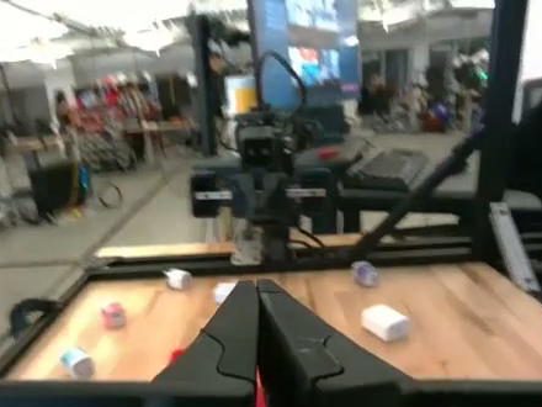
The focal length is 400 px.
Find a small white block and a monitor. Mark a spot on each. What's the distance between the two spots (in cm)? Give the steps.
Small white block: pixel (383, 321), depth: about 51.7 cm
Monitor: pixel (302, 28), depth: about 111.0 cm
Offset in the image plane: about 67.4 cm
Depth offset = 111.0 - 51.7 = 59.3 cm
Distance = sqrt(offset in the image plane^2 + depth offset^2) = sqrt(67.4^2 + 59.3^2) = 89.8 cm
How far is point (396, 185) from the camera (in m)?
0.940
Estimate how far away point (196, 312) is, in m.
0.631
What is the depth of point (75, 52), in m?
4.667
